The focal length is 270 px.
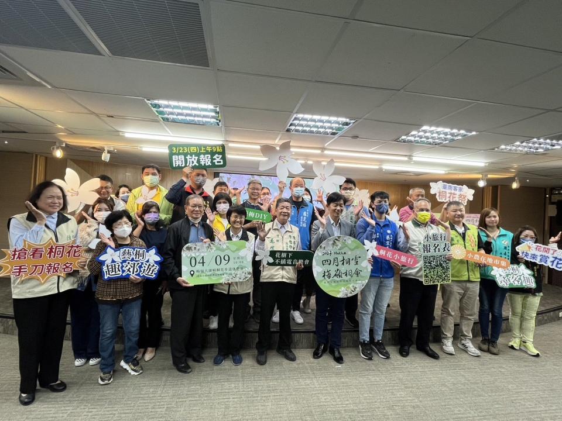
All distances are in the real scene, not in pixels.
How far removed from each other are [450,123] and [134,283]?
3745mm

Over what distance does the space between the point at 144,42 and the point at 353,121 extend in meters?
2.37

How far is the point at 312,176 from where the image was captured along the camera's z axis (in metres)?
7.73

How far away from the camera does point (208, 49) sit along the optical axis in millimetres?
1946

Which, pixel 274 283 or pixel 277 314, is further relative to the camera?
pixel 277 314

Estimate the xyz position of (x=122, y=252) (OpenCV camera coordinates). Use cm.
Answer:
(-117, 31, 198)

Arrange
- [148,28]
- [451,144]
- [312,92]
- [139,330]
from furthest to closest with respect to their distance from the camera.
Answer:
[451,144] > [312,92] > [139,330] > [148,28]

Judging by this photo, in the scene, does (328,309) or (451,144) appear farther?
(451,144)

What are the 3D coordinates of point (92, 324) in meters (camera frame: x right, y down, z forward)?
(-1.60, 0.97, 2.28)

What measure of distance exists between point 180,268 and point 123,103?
6.84 feet

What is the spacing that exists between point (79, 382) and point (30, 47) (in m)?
2.57

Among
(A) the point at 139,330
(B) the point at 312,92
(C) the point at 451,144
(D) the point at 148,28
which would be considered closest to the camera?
(D) the point at 148,28

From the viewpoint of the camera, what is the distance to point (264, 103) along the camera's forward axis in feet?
9.39

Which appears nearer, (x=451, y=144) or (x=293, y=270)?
(x=293, y=270)

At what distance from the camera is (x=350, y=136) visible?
3.90 metres

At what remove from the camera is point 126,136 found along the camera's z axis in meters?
4.32

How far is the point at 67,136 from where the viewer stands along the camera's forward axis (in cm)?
455

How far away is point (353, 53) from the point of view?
6.37ft

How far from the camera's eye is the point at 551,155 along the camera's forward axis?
455cm

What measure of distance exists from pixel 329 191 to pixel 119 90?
2298mm

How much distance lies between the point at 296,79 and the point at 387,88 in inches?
33.1

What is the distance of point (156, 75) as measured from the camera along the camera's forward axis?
2346 mm

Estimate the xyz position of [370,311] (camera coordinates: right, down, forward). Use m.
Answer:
(0.85, 0.96, 2.55)
